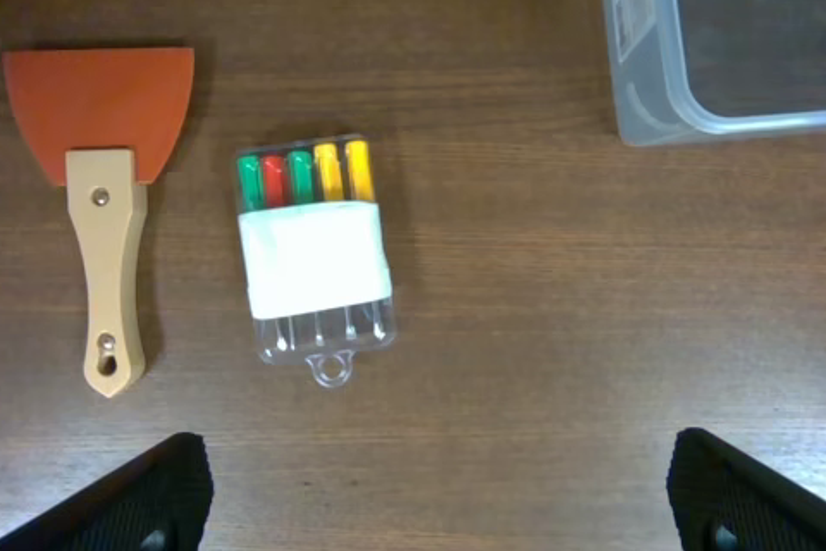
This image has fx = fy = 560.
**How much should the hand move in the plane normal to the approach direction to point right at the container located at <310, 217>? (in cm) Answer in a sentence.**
The alignment correction needed for the container located at <310, 217> in the gripper's own frame is 6.5 centimetres to the left and 3.0 centimetres down.

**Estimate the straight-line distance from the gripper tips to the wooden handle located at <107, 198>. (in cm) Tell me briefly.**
Estimated at 26.9 centimetres.

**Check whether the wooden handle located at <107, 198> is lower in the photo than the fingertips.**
No.

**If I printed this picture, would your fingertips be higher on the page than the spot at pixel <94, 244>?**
No.

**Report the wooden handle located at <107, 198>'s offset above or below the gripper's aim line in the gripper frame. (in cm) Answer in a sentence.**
The up/down offset of the wooden handle located at <107, 198> from the tool axis, in the gripper's frame, is 2.5 centimetres down.

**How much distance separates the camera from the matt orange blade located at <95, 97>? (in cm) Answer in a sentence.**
It's roughly 28.8 centimetres from the lens.

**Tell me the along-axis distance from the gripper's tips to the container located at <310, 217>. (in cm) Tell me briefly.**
Looks like 18.8 centimetres.

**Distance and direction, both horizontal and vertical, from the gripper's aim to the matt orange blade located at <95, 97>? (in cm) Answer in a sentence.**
Go 18.1 centimetres to the left and 2.3 centimetres up.

